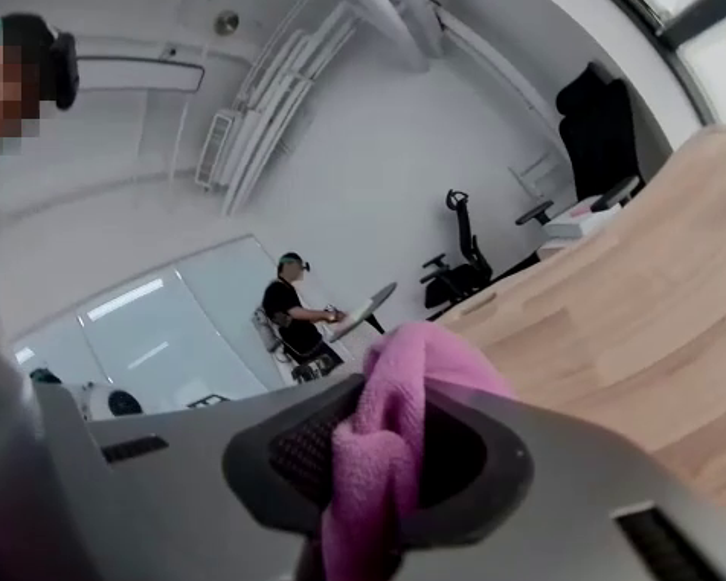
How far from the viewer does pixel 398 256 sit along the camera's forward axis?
7.446ft

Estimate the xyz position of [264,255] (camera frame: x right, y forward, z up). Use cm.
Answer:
(-125.3, 281.1, 42.5)

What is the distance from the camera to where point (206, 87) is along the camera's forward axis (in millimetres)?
1477

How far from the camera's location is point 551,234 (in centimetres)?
82.4

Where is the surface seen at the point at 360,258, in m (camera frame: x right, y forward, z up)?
(-0.027, 2.486, 0.346)

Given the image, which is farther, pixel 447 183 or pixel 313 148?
pixel 313 148

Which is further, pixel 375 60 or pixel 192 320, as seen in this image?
pixel 192 320

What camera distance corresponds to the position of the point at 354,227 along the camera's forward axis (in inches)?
93.03

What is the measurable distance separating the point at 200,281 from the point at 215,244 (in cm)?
50.1

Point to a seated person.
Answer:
(293,314)

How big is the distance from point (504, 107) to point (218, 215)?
3.230 meters

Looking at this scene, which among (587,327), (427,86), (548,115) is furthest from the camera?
(427,86)

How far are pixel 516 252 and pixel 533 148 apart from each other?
878mm

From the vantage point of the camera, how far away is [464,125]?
147.1cm

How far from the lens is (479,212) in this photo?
5.698ft

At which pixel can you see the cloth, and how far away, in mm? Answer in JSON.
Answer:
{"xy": [385, 459], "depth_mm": 73}

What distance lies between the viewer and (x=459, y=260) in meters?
2.000

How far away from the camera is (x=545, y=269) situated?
1.232 feet

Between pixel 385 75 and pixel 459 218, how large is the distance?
58.44 inches
